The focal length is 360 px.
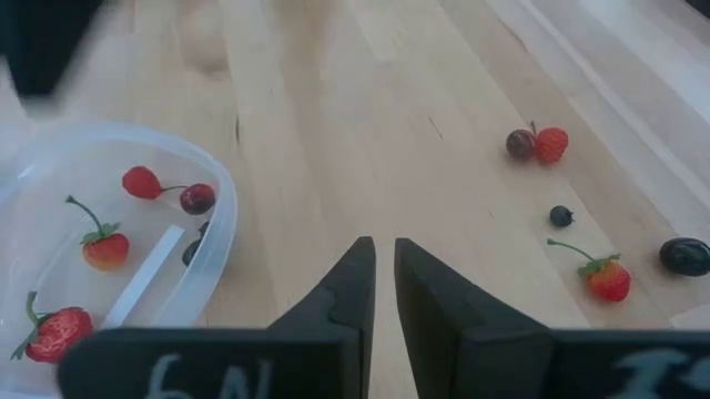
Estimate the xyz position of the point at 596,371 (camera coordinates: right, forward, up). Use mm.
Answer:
(24, 36, -17)

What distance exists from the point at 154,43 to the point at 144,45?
0.44 inches

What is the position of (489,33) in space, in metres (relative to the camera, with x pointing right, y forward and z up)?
(0.138, 0.372, 0.172)

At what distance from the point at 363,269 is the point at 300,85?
29.8cm

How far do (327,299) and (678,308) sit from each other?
0.892 ft

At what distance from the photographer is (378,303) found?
9.49 inches

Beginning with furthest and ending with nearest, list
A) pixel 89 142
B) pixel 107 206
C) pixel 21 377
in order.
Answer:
pixel 89 142 > pixel 107 206 > pixel 21 377

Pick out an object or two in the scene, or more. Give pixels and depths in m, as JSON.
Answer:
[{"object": "strawberry", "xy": [609, 276], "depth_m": 0.226}, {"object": "tupperware", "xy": [211, 255], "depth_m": 0.231}]

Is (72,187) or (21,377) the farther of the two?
(72,187)

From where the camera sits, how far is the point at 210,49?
38.2 centimetres

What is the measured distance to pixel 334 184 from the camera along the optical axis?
0.289 m

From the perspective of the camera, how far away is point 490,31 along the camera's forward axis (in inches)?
14.66

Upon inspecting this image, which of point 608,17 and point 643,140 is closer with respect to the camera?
point 643,140

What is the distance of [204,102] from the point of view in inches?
13.49

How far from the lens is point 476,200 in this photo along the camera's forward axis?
276 millimetres

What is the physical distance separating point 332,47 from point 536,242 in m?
0.269

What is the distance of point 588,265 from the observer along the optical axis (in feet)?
0.778

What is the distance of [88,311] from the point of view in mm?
242
